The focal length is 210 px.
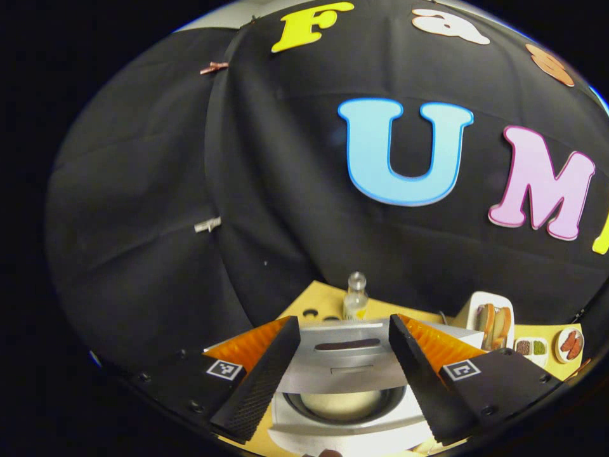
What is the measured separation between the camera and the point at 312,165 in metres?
0.53

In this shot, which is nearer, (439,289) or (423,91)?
(423,91)

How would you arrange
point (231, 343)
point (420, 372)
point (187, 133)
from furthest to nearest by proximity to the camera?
1. point (187, 133)
2. point (231, 343)
3. point (420, 372)

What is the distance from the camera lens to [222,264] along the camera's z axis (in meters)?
0.79

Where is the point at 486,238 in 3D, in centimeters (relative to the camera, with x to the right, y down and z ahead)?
(44.2, 2.7, 35.0)

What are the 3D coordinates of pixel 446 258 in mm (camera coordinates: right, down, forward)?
(365, 88, 426)

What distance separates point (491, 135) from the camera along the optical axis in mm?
259

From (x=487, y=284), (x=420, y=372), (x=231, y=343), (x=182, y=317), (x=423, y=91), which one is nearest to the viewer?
(x=420, y=372)

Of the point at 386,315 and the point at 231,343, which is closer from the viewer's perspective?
the point at 231,343

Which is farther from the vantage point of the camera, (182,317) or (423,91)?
(182,317)

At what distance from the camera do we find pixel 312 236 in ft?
1.97

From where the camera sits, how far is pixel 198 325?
728 millimetres

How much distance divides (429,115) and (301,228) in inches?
19.52

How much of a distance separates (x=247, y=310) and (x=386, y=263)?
66.8 centimetres

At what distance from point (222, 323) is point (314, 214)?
0.74m

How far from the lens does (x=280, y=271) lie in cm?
75.0

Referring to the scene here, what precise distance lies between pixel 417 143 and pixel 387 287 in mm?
461

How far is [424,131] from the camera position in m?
0.35

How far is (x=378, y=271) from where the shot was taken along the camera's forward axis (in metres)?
0.54

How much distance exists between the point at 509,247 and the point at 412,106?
475 millimetres

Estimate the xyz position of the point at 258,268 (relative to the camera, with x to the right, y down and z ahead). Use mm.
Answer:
(-186, 175, 776)

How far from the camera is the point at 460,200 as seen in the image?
366 mm

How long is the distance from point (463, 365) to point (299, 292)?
0.73 m
